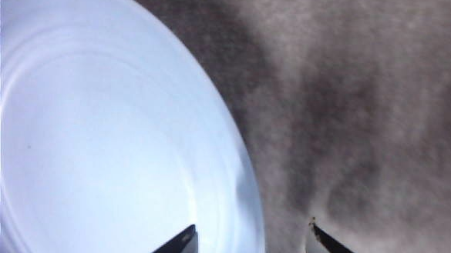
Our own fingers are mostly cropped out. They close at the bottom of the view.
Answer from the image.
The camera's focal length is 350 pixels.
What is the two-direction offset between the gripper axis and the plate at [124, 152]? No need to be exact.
About 0.06 metres left and 0.02 metres up.
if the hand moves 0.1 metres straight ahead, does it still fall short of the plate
Nope.
